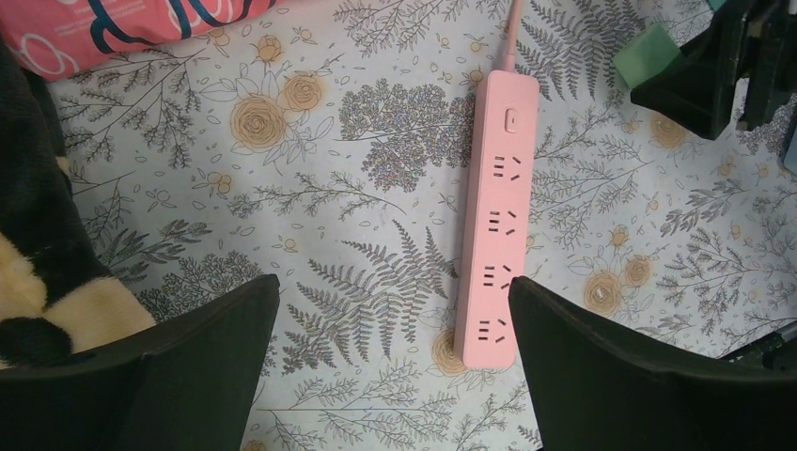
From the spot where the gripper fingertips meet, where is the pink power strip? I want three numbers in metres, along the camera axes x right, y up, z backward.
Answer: (0.085, 0.123, -0.160)
